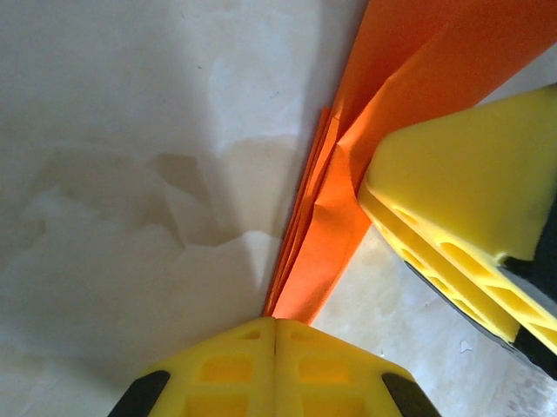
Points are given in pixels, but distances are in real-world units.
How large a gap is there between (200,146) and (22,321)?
0.05 metres

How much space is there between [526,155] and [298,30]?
2.28 inches

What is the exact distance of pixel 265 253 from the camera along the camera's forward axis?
0.09 m

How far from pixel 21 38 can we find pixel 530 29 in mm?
156

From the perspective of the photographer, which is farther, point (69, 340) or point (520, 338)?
point (520, 338)

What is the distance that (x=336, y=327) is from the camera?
0.373 ft

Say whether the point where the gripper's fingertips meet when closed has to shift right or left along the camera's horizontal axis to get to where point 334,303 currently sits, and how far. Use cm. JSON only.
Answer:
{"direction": "right", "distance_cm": 1.9}

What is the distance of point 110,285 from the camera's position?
70 millimetres

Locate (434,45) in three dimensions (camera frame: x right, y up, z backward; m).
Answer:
(0.051, 0.052, -0.107)

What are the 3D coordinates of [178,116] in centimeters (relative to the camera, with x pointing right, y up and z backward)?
(-2.0, 2.0, -7.2)

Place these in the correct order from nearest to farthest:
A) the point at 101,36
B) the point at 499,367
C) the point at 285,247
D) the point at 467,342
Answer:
the point at 101,36
the point at 285,247
the point at 467,342
the point at 499,367

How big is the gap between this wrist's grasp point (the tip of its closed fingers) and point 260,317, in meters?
0.007

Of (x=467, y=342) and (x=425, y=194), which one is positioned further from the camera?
(x=467, y=342)

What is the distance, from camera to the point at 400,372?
64mm

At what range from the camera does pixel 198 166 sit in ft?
0.25

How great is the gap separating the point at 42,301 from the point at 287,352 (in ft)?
0.16

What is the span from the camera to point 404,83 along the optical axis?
0.10 metres

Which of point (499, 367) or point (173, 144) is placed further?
point (499, 367)

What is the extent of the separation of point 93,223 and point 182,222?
0.058ft

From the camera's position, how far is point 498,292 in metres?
0.07

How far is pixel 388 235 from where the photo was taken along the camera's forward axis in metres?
0.11

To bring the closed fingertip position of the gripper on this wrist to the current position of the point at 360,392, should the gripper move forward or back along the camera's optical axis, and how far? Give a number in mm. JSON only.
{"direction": "back", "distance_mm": 36}

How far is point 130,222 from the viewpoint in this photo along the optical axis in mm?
70

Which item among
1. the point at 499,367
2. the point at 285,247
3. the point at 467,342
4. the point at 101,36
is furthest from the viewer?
the point at 499,367

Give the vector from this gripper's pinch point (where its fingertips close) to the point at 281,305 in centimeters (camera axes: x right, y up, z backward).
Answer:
(0.2, 0.8, -0.1)

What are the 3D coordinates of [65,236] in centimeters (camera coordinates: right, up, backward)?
(-3.9, -0.5, -6.3)
